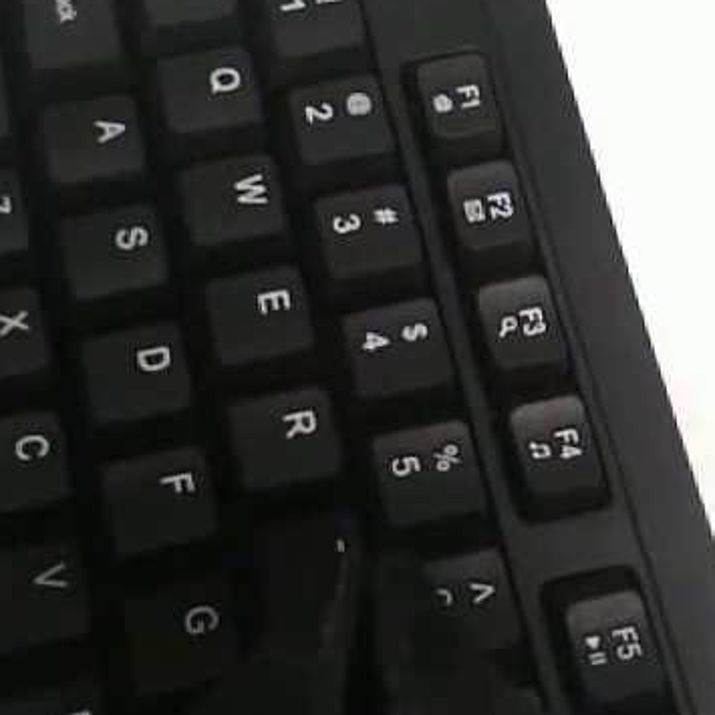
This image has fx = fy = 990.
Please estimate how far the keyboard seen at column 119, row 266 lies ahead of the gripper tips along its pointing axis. 0.044 metres or so.
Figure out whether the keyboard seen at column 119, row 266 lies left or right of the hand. The answer is left.
